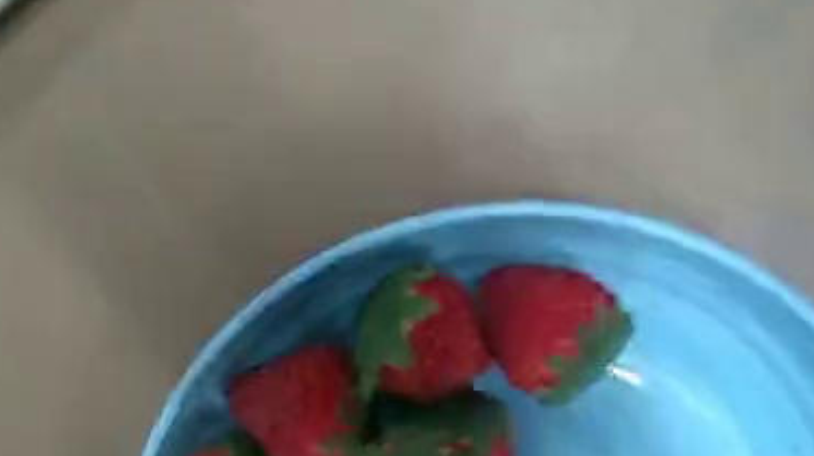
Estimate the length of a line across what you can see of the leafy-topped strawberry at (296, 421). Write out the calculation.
Actual span ≈ 2.5 cm
Endpoints: (256, 437), (356, 399)
Span in the image = sqrt((356 - 256)^2 + (437 - 399)^2) = 107 px
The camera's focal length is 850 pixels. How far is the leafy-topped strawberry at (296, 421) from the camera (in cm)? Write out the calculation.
Depth = focal length * actual span / span in the image = 850 * 2.5 / 107 = 19.9 cm
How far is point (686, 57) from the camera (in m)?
0.210
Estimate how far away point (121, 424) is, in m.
0.225
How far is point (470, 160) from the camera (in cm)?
21.4
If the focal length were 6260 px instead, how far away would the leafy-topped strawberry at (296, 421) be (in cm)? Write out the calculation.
Depth = focal length * actual span / span in the image = 6260 * 2.5 / 107 = 146.3 cm
